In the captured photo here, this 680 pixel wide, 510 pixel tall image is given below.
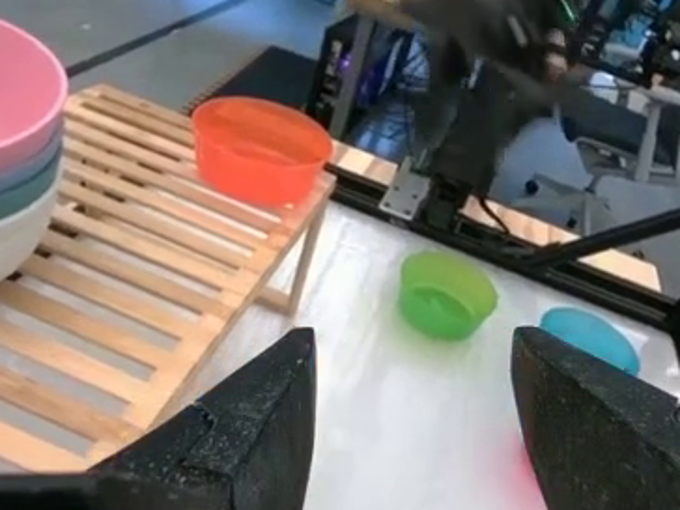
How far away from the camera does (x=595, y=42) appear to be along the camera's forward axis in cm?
223.3

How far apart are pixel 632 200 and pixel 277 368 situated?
3.342 metres

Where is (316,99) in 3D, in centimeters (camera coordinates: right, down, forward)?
(-11.2, -75.9, 296.5)

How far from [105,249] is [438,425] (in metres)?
0.357

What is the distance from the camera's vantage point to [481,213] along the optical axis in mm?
927

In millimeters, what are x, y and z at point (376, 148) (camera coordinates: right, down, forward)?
(166, -478, 2715)

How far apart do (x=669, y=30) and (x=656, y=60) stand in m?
0.097

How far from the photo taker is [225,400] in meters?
0.076

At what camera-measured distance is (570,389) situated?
81 millimetres

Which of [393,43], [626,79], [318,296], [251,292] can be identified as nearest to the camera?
[251,292]

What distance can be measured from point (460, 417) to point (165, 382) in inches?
14.33

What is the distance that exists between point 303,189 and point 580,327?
40.7 cm

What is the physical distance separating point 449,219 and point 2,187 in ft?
2.148

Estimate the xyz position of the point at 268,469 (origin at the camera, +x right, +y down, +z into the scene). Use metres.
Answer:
(-0.008, 0.025, 0.072)

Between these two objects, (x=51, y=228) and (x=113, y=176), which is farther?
(x=113, y=176)

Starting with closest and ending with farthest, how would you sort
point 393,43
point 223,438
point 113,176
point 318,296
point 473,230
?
1. point 223,438
2. point 113,176
3. point 318,296
4. point 473,230
5. point 393,43

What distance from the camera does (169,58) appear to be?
3215mm

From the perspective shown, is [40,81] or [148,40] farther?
[148,40]

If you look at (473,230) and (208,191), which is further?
(473,230)

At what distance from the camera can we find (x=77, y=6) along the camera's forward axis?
347.7 centimetres

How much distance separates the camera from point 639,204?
3.029m

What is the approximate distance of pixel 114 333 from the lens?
362mm

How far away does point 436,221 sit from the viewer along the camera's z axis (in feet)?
2.837
